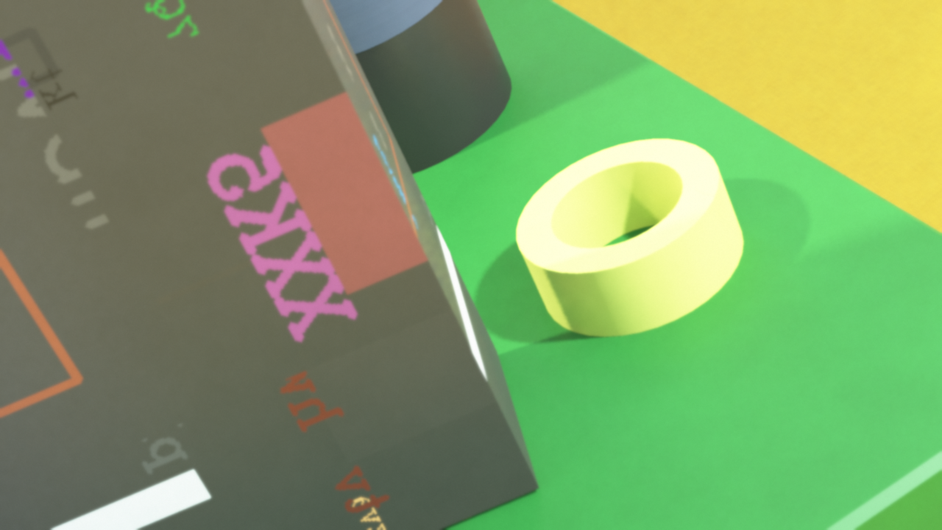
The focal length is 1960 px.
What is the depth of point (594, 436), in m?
0.419
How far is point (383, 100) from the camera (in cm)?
52.2
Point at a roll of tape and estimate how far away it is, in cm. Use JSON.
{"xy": [644, 263], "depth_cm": 43.1}
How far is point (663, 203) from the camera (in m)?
0.467
